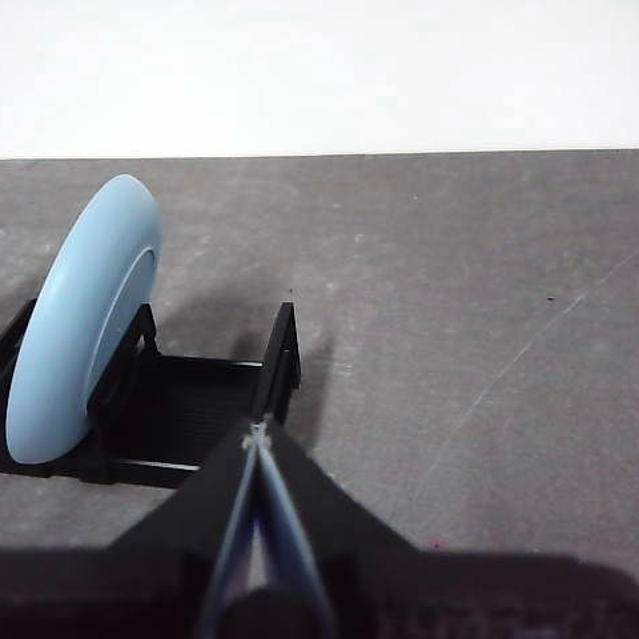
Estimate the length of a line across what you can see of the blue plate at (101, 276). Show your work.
Real size ≈ 18.4 cm
Edges: (17, 461), (144, 187)
Size in pixels = √((144 - 17)² + (461 - 187)²) = 302 px
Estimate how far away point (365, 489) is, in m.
0.40
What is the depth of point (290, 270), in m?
0.60
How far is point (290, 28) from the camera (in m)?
0.70
